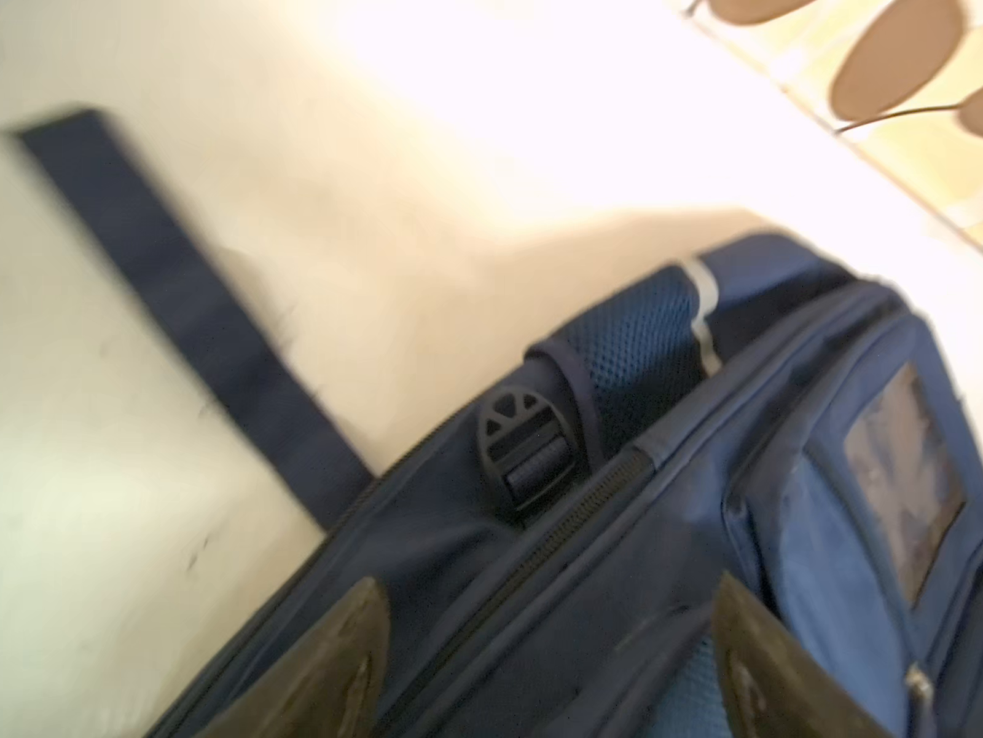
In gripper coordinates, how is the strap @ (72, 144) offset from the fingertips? 0.153 meters to the left, 0.088 meters up, 0.084 meters forward.
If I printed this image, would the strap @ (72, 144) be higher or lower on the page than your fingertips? Higher.
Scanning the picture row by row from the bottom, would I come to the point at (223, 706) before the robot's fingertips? Yes.
